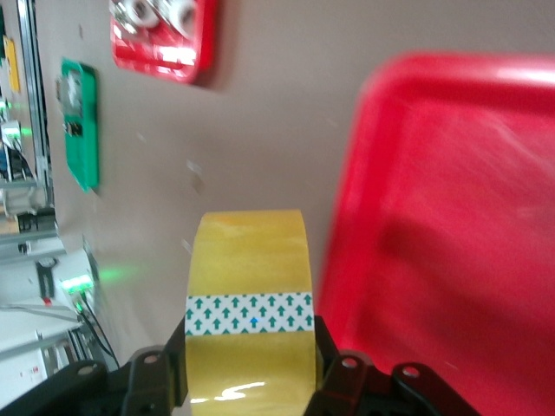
Which lies at the greater depth: the point at x=140, y=257 or the point at x=311, y=375? -> the point at x=140, y=257
Which lies at the greater depth: the point at x=27, y=321 or the point at x=92, y=52? -> the point at x=27, y=321
Which lies at the greater depth: the point at x=18, y=60 or the point at x=92, y=230? -> the point at x=18, y=60
How far is the point at x=18, y=60 located from the point at x=27, y=321? A rough figure will do. Don't use digits. -> one hundred eighty-two centimetres
What's the depth to the point at x=429, y=50? A rough figure will do. Don't use digits. -> twenty-two centimetres
Give the 3D distance separating the point at x=92, y=230 and the point at x=311, y=375. A rough figure will do. Don't use digits. -> one hundred ten centimetres
